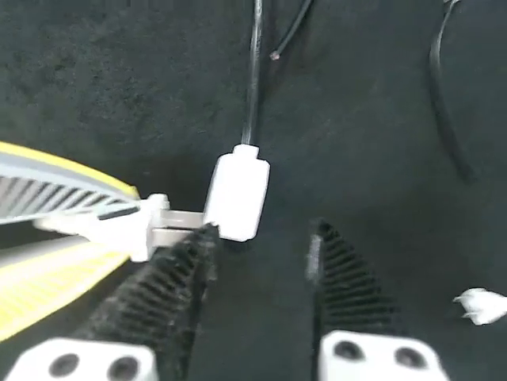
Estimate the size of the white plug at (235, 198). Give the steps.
True span ≈ 5.8 cm
Endpoints: (226, 238), (248, 145)
Apparent span = √((248 - 226)² + (238 - 145)²) = 96 px
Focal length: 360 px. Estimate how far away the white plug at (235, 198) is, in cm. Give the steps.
Distance from the camera = focal length × true span / apparent span = 360 × 5.8 / 96 = 21.8 cm
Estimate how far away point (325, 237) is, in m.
0.12
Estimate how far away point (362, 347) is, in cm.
7.7
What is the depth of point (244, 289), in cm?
24.6
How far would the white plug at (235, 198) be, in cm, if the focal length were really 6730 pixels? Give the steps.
Distance from the camera = focal length × true span / apparent span = 6730 × 5.8 / 96 = 406.6 cm
